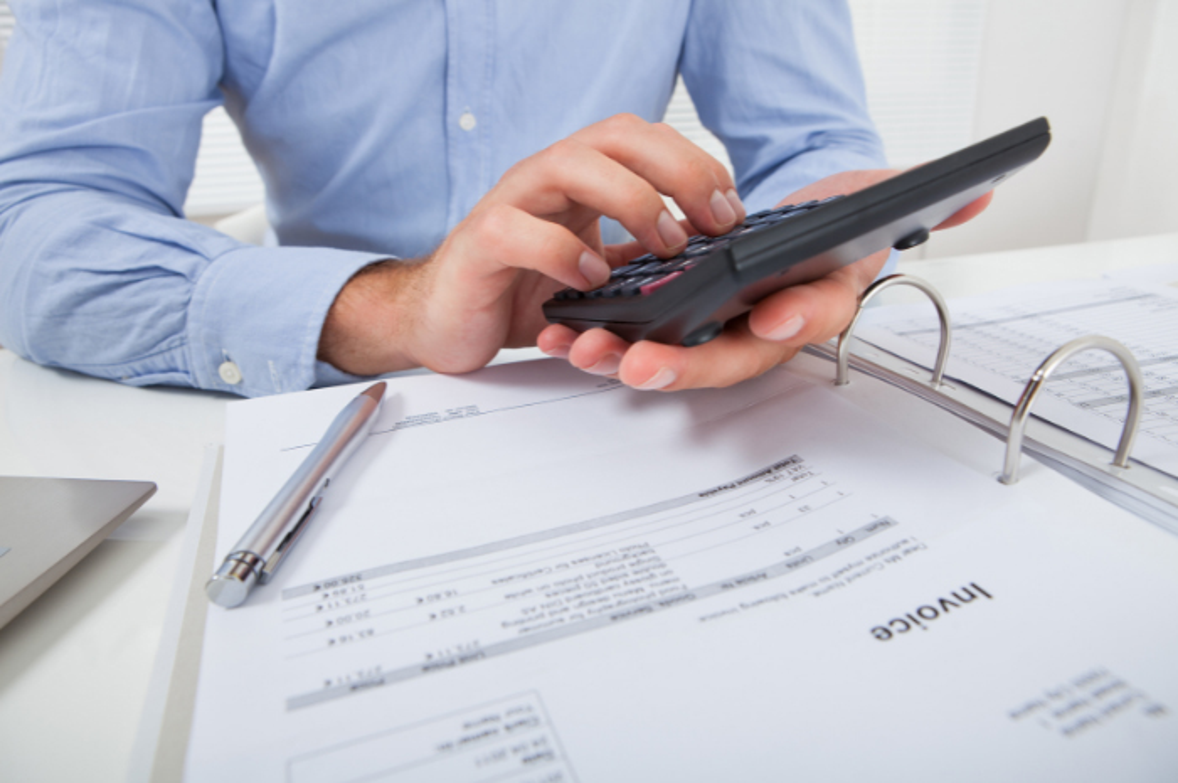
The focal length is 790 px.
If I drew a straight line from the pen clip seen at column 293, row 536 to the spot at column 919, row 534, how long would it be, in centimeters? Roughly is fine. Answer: ~21 centimeters
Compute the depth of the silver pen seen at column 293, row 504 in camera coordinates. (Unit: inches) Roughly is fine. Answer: ~11 inches
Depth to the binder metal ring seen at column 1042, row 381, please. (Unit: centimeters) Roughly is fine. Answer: ~28 centimeters
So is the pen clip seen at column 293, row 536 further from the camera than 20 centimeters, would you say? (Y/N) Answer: Y
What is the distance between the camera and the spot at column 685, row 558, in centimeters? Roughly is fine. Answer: ~25 centimeters
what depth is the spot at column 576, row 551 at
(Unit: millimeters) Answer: ~256 millimeters
